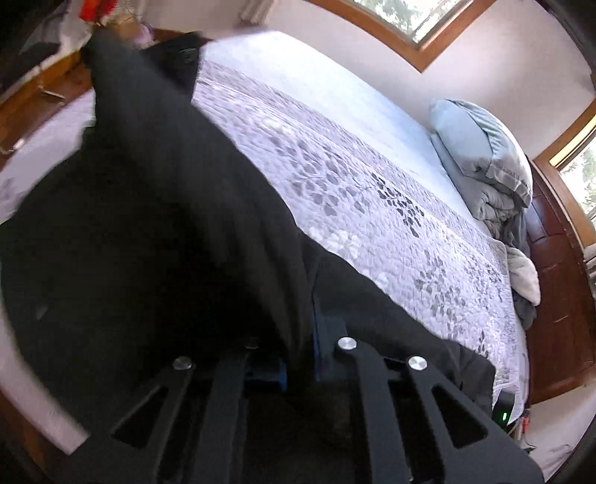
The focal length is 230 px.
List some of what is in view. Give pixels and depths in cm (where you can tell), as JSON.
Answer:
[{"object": "black pants", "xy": [156, 231]}, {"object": "dark wood headboard", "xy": [551, 290]}, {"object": "white quilt", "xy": [372, 194], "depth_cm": 42.2}]

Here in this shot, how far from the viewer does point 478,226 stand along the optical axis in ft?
2.68

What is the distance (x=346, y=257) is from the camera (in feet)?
1.01

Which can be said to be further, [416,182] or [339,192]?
[416,182]

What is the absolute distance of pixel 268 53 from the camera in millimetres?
595

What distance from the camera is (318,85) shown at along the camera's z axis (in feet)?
2.08

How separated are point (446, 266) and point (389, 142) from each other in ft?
1.46

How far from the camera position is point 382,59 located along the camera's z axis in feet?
4.18

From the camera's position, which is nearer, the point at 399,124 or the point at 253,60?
the point at 253,60

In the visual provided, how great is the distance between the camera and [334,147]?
0.45 meters

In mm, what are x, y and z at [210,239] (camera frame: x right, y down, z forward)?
(-40, -3, 99)

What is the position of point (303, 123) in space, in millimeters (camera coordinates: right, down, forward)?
(10, -260, 438)

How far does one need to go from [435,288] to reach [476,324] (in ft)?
0.71

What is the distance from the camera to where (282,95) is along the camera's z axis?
465 mm

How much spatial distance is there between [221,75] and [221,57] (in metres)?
0.14

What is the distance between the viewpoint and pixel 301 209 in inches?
12.05

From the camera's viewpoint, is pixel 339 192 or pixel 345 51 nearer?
pixel 339 192

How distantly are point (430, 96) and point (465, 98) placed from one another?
35.8 cm
